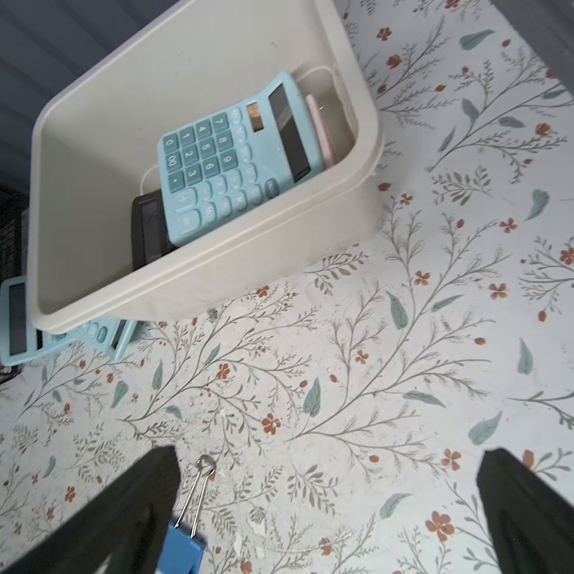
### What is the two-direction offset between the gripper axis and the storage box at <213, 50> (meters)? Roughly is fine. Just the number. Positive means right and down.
-0.11, -0.13

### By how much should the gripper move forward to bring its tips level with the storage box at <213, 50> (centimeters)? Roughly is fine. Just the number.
28

